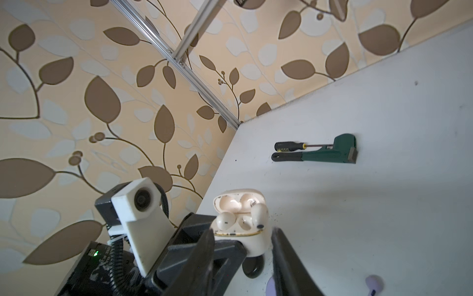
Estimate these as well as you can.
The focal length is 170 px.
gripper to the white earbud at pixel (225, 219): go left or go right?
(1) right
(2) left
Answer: (2)
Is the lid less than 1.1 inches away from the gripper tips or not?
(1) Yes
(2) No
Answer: (2)
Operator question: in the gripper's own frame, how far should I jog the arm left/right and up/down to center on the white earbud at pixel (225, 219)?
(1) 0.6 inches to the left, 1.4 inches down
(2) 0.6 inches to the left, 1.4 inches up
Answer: (1)
